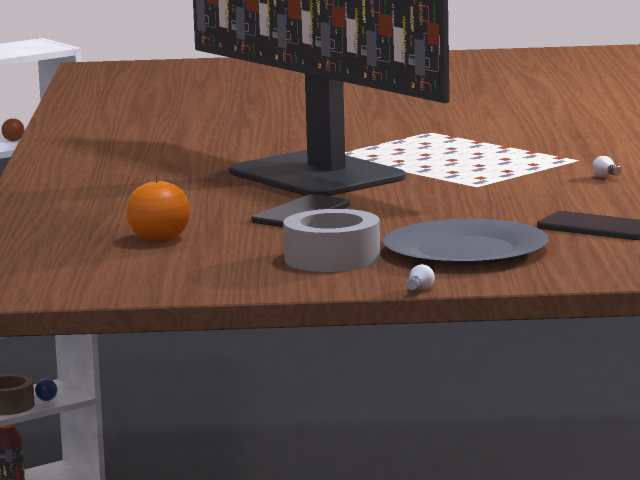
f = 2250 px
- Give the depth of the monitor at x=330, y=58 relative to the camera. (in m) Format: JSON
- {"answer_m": 3.06}
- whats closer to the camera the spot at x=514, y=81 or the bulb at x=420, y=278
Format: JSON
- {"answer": "bulb at x=420, y=278"}
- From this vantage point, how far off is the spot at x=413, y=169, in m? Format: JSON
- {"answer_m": 3.16}
